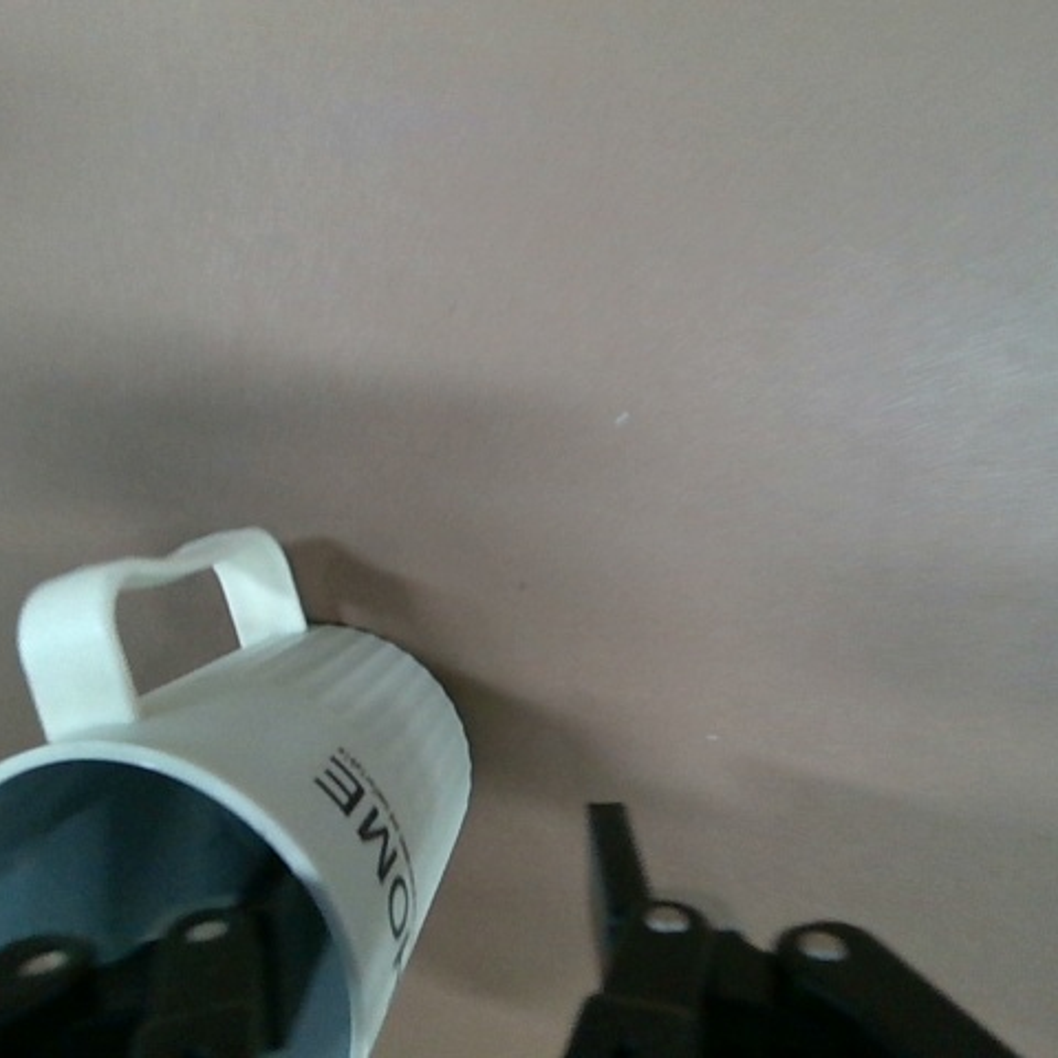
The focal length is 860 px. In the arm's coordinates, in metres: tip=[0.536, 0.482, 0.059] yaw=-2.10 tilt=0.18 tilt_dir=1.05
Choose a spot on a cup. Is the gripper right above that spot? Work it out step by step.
Cup: at (314, 748)
Going straight down, the gripper lands at: (514, 735)
Gap right in the image ≈ -0.023 m
Gap up in the image ≈ 0.022 m
Image right, in the arm's axes = (cos(yaw), sin(yaw)) = (cos(-2.10), sin(-2.10)) = (-0.505, -0.863)
Image up, in the arm's axes = (-sin(yaw), cos(yaw)) = (0.863, -0.505)
Move = gap right · image right + gap up · image up = -0.023 · (-0.505, -0.863) + 0.022 · (0.863, -0.505) = (0.031, 0.009) m
Target = tip + move = (0.536, 0.482) + (0.031, 0.009) = (0.567, 0.491) m
Length of the move = √(0.031² + 0.009²) = 0.032 m
Lined up (within 0.02 m)? 0.032 ≥ 0.02, so no
